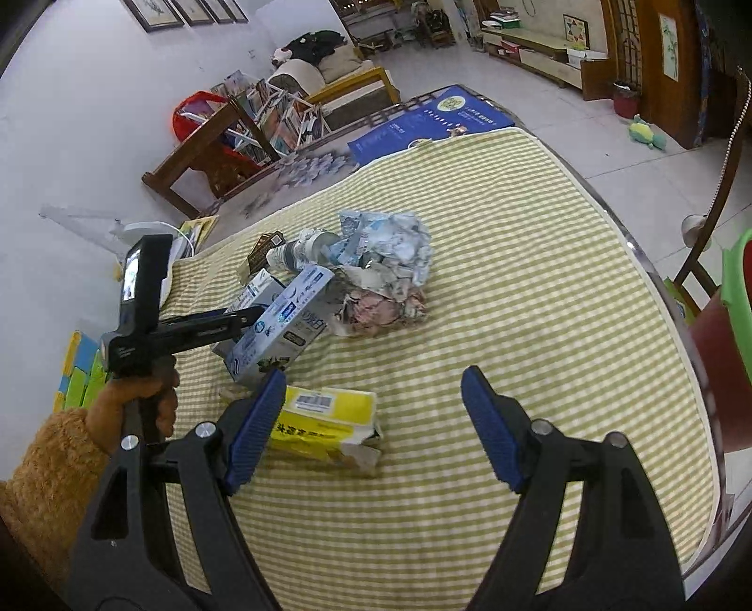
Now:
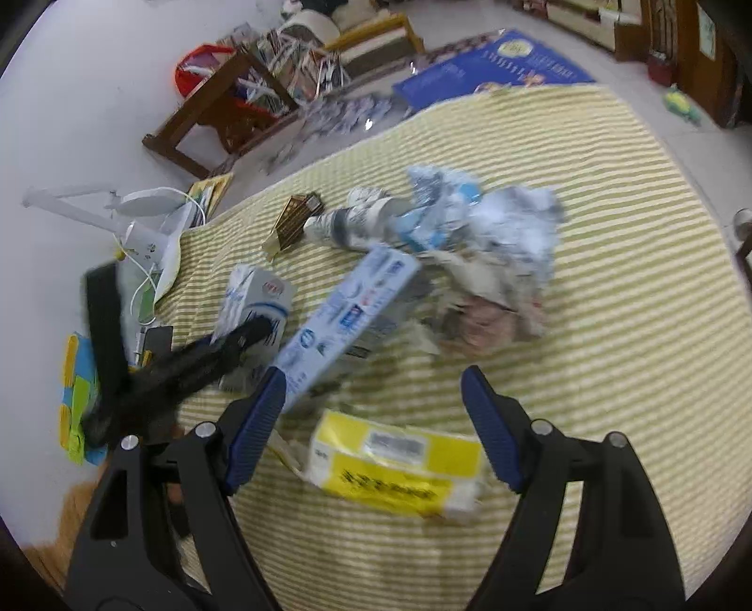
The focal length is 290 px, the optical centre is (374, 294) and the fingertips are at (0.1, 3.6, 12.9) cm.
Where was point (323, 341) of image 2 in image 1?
[269, 328]
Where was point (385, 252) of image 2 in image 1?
[313, 268]
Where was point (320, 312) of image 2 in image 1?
[269, 309]
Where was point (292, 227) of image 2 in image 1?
[259, 257]
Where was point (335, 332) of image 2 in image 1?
[277, 321]
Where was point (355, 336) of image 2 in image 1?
[289, 323]
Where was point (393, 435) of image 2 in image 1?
[313, 395]
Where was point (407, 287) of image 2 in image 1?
[327, 291]
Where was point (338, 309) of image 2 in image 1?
[281, 306]
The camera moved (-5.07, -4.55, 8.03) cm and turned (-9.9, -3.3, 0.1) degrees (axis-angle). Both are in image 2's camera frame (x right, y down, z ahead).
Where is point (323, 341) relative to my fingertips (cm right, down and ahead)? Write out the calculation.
In image 1: (269, 328)
Lens distortion: small
Corrected for the turn = (269, 328) rotated by (9.9, 3.3, -0.1) degrees = (288, 278)
Shift in y = 278 - 341 = -63 px
Pixels from centre = 278 - 294 = -16 px
Depth = (focal length * move down - pixels from centre * move ahead) / shift = (290 * (-4.55) - (-16) * 8.03) / (-63) = (-1319.5 - (-128.48)) / (-63) = -1191.02 / (-63) = 18.9 cm
Right of the camera = (x - centre x) * depth / focal length = (323 - 374) * 18.9 / 290 = -3.3 cm
Down from the camera = (y - centre y) * depth / focal length = (341 - 294) * 18.9 / 290 = 3.1 cm
Offset = (right, down, depth) - fingertips = (-3.3, 3.1, 18.9) - (0.1, 3.6, 12.9) = (-3.4, -0.5, 6.0) cm
Between the fingers? no
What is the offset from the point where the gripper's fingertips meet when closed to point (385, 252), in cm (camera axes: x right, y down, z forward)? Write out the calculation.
In image 1: (313, 268)
Lens distortion: small
Corrected for the turn = (313, 268) rotated by (9.9, 3.3, -0.1) degrees = (329, 217)
Shift in x = 329 - 385 = -56 px
Pixels from centre = 329 - 374 = -45 px
Depth = (focal length * move right - pixels from centre * move ahead) / shift = (290 * (-5.07) - (-45) * 8.03) / (-56) = (-1470.3 - (-361.35)) / (-56) = -1108.95 / (-56) = 19.8 cm
Right of the camera = (x - centre x) * depth / focal length = (385 - 374) * 19.8 / 290 = 0.8 cm
Down from the camera = (y - centre y) * depth / focal length = (252 - 294) * 19.8 / 290 = -2.9 cm
Offset = (right, down, depth) - fingertips = (0.8, -2.9, 19.8) - (0.1, 3.6, 12.9) = (0.7, -6.5, 6.9) cm
Between the fingers? no
